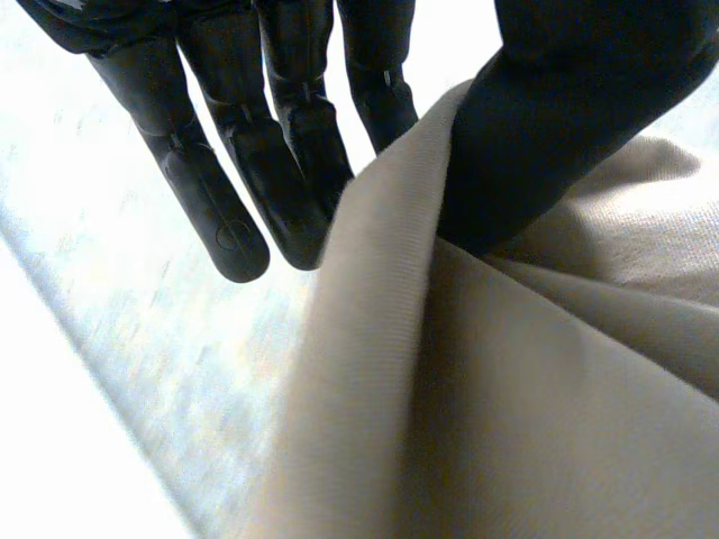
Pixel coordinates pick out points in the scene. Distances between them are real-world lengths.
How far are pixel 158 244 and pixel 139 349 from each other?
0.132 meters

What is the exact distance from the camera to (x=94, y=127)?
1.906 ft

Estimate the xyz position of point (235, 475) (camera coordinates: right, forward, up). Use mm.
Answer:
(-145, 506, -234)

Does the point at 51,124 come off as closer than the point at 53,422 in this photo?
No

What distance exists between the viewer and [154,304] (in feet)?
1.772

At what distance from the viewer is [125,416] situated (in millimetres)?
516

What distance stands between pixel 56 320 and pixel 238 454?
0.279 m

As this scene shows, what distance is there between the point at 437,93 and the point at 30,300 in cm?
58.5

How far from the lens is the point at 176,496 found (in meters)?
0.495

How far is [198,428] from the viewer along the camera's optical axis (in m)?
0.515

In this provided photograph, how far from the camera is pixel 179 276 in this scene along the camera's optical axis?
54.6 cm

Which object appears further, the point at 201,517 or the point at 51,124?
the point at 51,124

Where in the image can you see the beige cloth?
(506, 405)

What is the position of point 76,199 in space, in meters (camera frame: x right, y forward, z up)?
(-0.366, 0.564, 0.096)

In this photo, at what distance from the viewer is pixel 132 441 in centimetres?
50.0

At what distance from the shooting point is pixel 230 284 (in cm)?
54.4

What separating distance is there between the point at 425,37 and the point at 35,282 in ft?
1.980
